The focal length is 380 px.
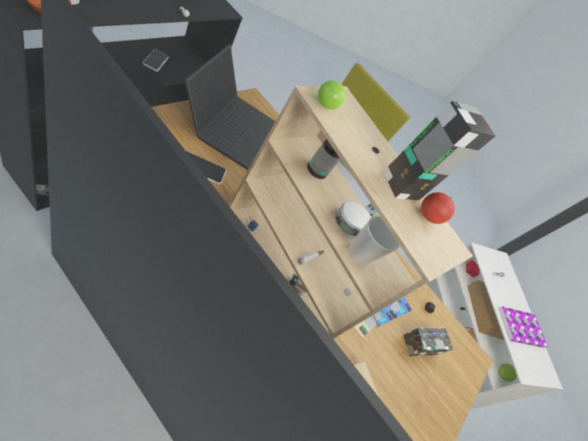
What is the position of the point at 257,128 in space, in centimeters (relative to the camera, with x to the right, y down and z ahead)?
(-14.3, -36.0, 148.3)

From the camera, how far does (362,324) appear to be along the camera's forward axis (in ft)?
3.956

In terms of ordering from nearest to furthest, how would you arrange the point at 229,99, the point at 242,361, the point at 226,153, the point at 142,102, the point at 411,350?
the point at 142,102, the point at 242,361, the point at 411,350, the point at 226,153, the point at 229,99

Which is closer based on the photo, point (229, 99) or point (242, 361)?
point (242, 361)

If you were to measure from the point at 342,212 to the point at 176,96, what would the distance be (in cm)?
159.7

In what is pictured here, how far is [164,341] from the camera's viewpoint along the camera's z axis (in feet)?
3.686

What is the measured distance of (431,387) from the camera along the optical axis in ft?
3.921

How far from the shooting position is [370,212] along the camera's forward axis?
1.415 m

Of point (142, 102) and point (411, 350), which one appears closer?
point (142, 102)

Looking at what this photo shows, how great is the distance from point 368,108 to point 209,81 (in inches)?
64.15

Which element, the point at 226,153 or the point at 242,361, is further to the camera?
the point at 226,153

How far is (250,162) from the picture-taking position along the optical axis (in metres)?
1.361

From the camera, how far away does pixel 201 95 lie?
1.279m

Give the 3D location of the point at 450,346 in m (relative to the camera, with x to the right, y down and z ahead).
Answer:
(0.508, 0.410, 1.226)

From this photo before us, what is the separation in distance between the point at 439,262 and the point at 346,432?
355mm

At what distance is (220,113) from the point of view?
1429 mm

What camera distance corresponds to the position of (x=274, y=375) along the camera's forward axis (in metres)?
0.764

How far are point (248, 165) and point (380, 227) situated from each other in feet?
2.119

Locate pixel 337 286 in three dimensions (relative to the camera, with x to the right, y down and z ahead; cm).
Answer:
(11.8, 17.7, 101.5)

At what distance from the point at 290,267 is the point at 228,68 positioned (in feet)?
2.605

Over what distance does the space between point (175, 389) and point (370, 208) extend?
922mm

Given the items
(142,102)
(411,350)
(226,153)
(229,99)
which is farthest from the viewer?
(229,99)

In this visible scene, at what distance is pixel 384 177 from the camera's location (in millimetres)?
803
